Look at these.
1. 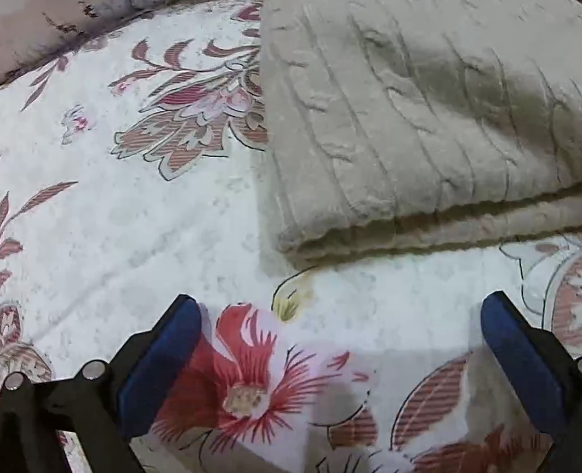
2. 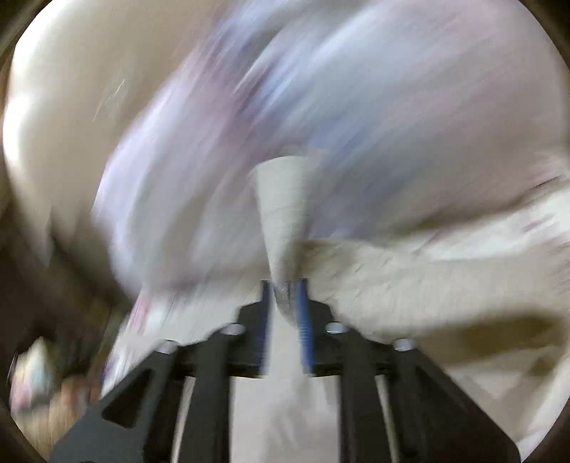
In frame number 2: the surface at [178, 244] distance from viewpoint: 33.9 cm
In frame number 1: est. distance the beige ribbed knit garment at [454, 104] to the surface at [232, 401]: 14.8 cm
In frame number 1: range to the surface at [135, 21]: 26.8 cm
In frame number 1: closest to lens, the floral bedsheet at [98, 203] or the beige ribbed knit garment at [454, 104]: the beige ribbed knit garment
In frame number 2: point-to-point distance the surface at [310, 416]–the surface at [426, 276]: 16.8 cm
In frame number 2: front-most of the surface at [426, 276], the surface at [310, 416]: the surface at [310, 416]
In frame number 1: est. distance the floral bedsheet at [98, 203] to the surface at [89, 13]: 20.2 cm
